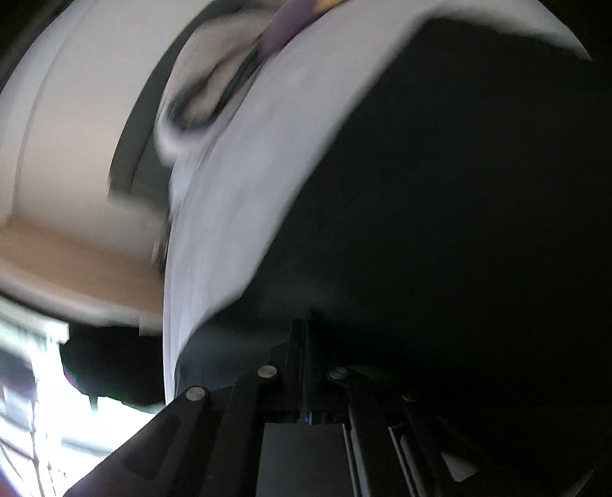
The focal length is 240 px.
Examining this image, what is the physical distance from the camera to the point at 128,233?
1.698 metres

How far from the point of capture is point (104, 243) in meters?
1.633

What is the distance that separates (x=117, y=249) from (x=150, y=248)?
366 millimetres

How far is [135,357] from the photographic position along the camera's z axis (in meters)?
1.009

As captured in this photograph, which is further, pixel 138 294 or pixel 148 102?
pixel 138 294

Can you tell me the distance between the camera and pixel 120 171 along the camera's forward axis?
1354 mm

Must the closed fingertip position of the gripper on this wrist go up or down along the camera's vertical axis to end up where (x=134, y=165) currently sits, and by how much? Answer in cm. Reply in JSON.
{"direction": "up", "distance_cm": 80.4}

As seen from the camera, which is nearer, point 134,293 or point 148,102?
point 148,102

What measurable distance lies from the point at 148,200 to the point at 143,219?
0.227 m

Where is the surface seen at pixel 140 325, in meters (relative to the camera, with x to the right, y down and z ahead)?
(-1.215, 0.462, 1.396)

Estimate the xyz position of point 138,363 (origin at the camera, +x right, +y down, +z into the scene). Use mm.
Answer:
(-931, 562, 994)

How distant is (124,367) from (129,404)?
22.2cm

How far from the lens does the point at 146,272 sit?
1803 mm

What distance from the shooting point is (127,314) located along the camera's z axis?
1390 millimetres

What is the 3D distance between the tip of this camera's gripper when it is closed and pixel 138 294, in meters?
1.997

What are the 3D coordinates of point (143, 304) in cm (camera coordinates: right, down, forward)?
(-128.2, 32.5, 154.8)

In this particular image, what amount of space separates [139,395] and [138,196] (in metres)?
1.480

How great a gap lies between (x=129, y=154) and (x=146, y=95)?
0.485 meters

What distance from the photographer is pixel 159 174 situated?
1.500m

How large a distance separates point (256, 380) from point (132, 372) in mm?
1371

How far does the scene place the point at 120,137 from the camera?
1213 mm

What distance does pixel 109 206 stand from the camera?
4.943 feet

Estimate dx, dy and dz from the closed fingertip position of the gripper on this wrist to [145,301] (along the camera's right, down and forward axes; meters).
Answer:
(-1.288, 0.268, 1.449)
